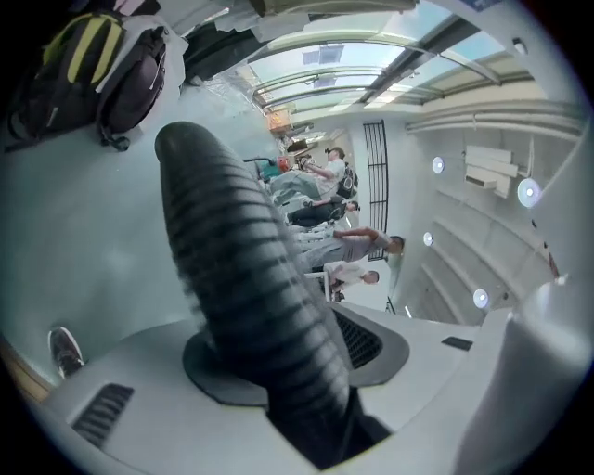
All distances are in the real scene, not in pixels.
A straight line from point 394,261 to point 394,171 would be 4.51 metres long.
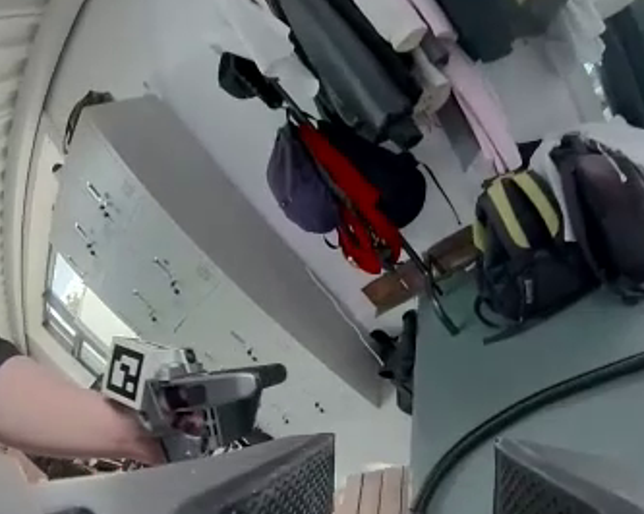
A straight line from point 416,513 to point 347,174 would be 1.01 metres long.
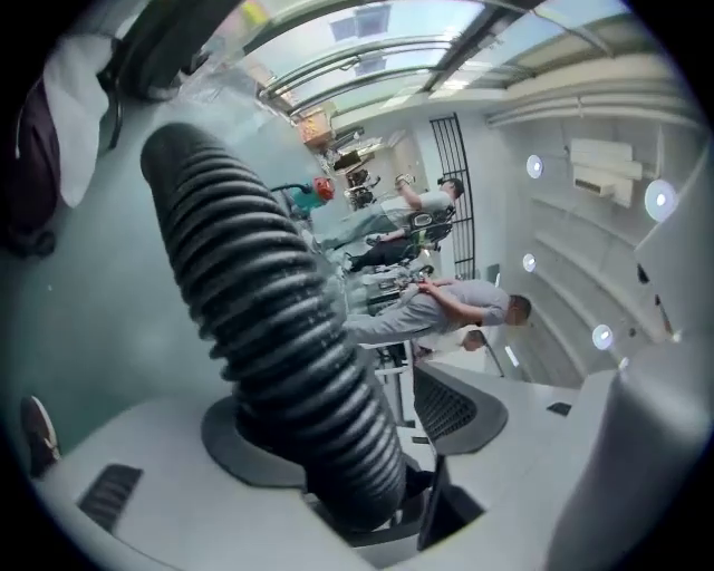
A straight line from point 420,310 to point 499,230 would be 6.13 metres long.
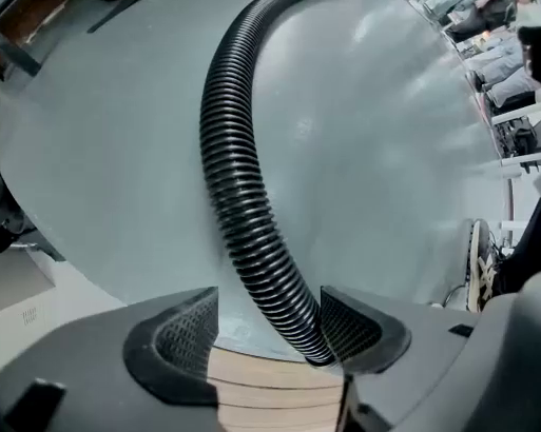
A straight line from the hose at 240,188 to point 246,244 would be 0.03 metres long.
